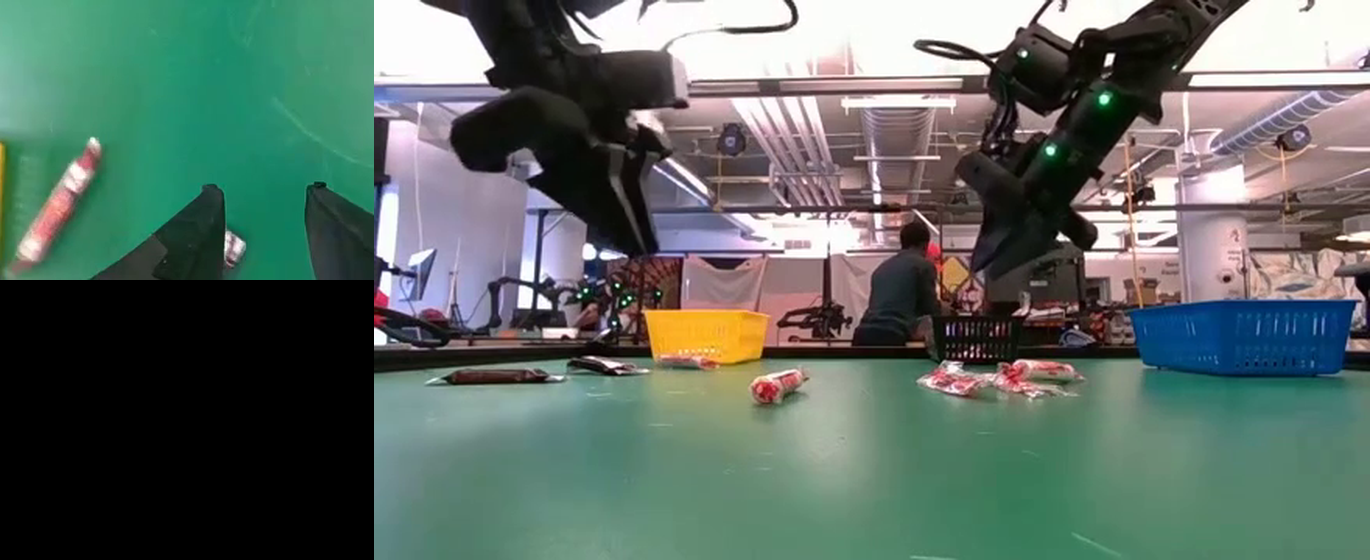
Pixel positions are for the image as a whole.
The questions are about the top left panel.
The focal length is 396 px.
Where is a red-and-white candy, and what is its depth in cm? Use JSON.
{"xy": [58, 206], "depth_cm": 21.9}
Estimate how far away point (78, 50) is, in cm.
23.8
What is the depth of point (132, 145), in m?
0.222
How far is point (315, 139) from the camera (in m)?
0.195
